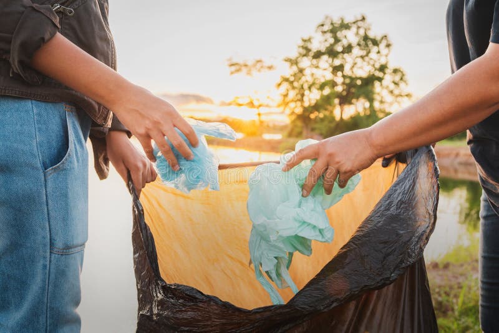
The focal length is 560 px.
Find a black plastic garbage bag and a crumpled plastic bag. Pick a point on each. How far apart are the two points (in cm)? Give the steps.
Black plastic garbage bag: pixel (335, 292), depth ≈ 87.7 cm
Crumpled plastic bag: pixel (287, 218), depth ≈ 92.7 cm
Gap across the image ≈ 13.1 cm
Depth gap = 92.7 - 87.7 = 5.0 cm
Straight-line distance = √(gap across the image² + depth gap²) = √(13.1² + 5.0²) = 14.0 cm
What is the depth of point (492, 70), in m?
0.79
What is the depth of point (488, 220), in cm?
104.3
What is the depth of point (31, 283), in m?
0.77
